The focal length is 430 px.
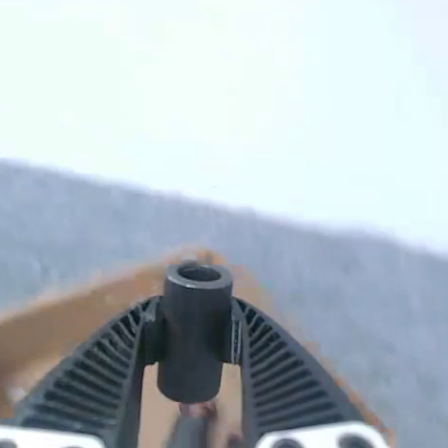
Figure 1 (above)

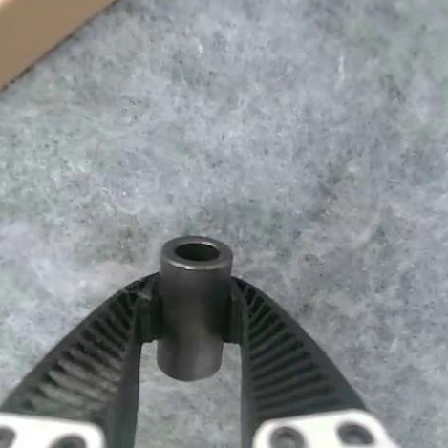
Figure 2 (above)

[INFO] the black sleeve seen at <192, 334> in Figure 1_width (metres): 0.017
